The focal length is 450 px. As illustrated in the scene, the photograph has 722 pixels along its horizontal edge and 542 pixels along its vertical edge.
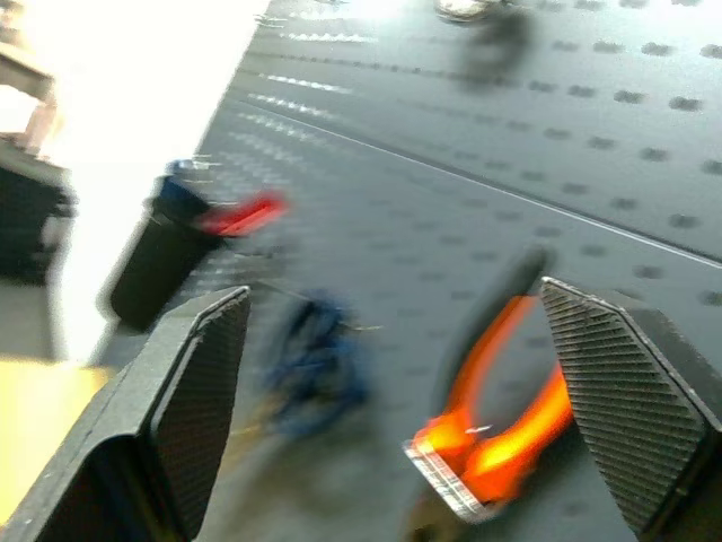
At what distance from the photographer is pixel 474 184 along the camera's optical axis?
25.6 centimetres

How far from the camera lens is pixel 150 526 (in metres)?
0.06

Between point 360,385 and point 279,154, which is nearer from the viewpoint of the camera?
point 360,385

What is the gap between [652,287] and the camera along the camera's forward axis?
0.18 metres

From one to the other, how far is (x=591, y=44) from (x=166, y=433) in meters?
0.27

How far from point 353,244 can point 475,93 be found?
0.12m

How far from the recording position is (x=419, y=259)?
0.881 feet

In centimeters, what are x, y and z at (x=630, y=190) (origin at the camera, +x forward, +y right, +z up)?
(19.8, 12.1, 3.5)

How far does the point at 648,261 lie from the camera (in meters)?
0.18

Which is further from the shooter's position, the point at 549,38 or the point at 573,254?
the point at 549,38

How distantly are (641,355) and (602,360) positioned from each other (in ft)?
0.04

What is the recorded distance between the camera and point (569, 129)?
22.7 centimetres

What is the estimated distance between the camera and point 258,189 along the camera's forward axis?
16.95 inches

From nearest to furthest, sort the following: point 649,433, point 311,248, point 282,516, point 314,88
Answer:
point 649,433
point 282,516
point 311,248
point 314,88

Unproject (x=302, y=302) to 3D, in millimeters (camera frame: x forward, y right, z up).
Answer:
(279, -34, -20)

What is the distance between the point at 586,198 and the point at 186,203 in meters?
0.27

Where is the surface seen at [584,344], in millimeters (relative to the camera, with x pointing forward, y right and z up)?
(87, 45, -15)

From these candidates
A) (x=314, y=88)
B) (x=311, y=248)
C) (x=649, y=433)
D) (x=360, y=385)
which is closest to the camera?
(x=649, y=433)

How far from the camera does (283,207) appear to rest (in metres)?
0.39

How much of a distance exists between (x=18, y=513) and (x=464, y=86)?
29.4 centimetres

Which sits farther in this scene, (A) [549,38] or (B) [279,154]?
(B) [279,154]

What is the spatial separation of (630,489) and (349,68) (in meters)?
0.38

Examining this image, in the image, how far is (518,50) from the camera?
263 mm
